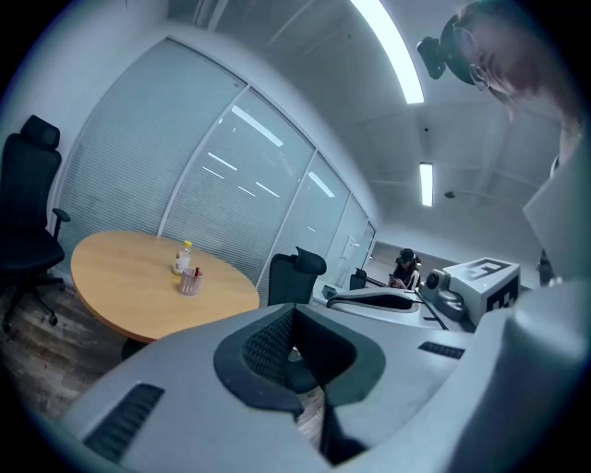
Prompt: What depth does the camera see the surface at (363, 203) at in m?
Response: 2.88

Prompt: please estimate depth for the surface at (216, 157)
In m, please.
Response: 1.04

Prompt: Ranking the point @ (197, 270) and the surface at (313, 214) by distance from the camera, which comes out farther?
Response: surface at (313, 214)

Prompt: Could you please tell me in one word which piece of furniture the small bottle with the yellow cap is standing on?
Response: Table

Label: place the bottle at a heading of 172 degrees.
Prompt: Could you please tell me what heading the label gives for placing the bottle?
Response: 172 degrees

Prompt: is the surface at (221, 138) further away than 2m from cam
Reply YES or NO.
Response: NO.

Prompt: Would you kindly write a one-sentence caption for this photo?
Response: A fisheye view of an office with glass partitions, black chairs, grey equipment and two people.

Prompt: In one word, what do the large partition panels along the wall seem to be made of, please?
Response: Glass

